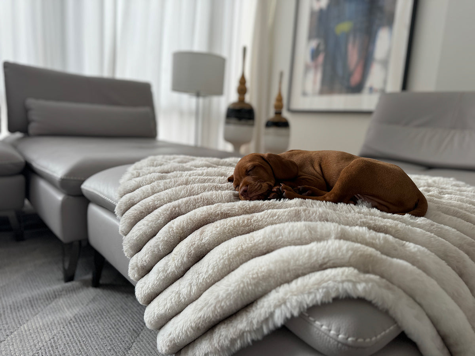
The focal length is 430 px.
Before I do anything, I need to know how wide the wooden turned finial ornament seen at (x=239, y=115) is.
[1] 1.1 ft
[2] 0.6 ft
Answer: 2
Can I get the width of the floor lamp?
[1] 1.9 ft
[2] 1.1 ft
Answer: 2
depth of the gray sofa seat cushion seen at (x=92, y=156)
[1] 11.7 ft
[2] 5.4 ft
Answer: 2
